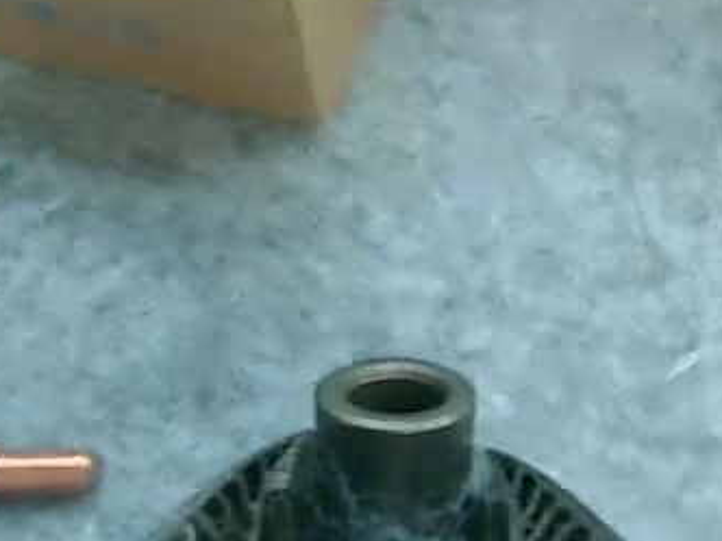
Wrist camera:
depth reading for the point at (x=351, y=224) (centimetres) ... 22.4
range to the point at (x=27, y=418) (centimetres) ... 21.4
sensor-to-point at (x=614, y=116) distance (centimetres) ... 22.7
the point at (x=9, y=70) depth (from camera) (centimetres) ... 25.2
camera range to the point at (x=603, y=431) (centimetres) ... 19.7
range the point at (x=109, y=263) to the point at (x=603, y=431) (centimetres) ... 11.5
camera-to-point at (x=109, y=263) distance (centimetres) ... 22.7
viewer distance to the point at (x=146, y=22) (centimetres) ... 21.6
